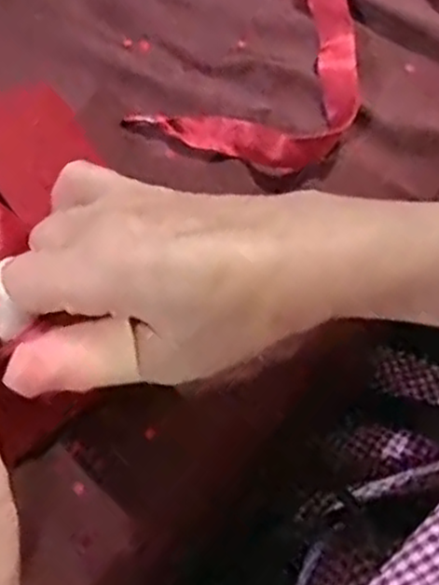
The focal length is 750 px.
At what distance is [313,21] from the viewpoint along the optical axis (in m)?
0.405

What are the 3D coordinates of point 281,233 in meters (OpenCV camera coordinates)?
(0.022, -0.022, 0.272)

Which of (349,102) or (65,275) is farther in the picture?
(349,102)

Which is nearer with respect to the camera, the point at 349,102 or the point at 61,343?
the point at 61,343

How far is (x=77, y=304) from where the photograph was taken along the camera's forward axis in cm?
26.2

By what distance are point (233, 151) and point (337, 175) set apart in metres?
0.057

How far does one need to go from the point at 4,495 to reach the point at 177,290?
8.4cm

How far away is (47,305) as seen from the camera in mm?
264

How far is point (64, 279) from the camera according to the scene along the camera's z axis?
0.858 feet

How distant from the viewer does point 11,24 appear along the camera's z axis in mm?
403

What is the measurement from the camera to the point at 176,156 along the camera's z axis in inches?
15.27

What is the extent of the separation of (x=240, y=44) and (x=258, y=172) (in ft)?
0.259

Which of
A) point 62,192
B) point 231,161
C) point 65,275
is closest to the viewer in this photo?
point 65,275

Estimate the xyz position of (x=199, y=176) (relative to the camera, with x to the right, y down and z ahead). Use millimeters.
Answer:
(-10, -61, 389)

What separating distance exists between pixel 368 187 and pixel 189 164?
0.308 feet

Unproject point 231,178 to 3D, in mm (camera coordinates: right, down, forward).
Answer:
(6, -60, 389)

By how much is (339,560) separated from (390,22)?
291 millimetres

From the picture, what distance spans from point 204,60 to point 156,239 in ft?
0.595

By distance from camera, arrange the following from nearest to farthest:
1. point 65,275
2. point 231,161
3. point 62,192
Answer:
1. point 65,275
2. point 62,192
3. point 231,161

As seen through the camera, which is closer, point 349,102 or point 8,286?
point 8,286

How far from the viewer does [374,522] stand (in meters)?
0.445

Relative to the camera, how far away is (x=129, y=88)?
1.299 ft

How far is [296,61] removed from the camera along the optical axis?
402 mm
